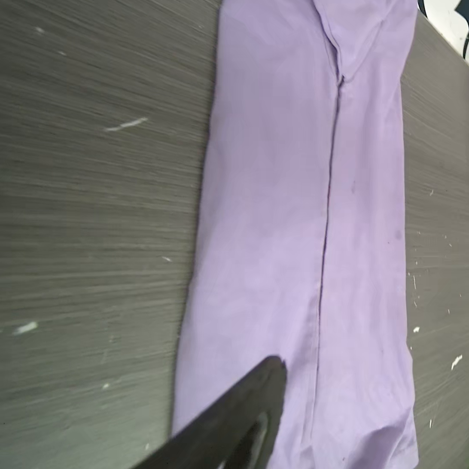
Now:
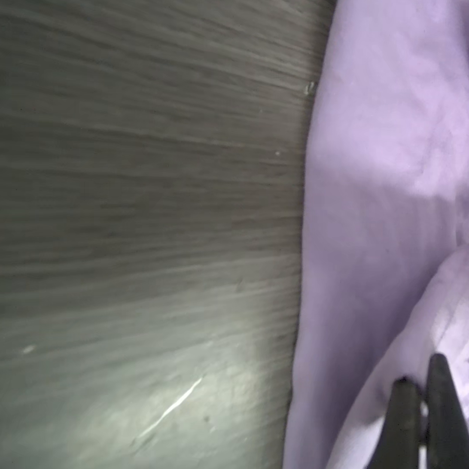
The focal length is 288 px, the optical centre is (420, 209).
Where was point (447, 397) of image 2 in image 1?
on the gripper
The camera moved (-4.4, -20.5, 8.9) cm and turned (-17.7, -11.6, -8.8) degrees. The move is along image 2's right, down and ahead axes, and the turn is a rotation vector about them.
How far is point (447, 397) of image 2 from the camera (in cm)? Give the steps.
Same point in image 1: it moves with the camera, so can't triangulate
Depth by eye ≈ 7.3 cm
